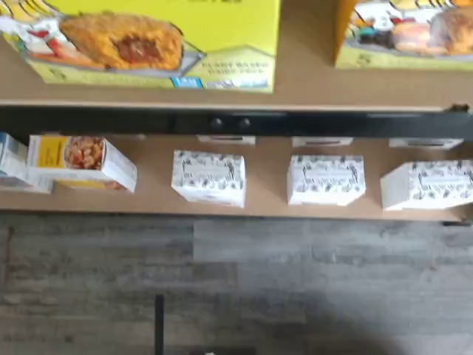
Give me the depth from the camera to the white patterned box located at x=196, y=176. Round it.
76 cm
